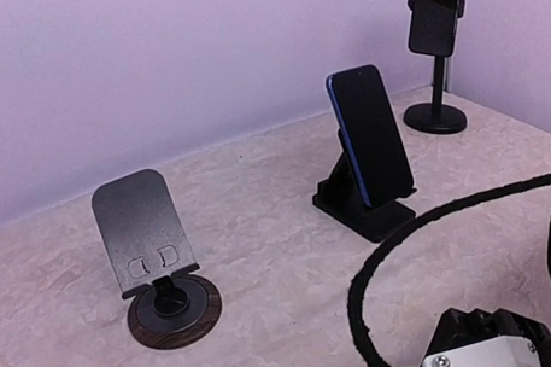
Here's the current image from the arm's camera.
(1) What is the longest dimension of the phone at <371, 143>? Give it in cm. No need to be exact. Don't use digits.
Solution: Fourteen centimetres.
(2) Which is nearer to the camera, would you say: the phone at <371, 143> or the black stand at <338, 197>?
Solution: The phone.
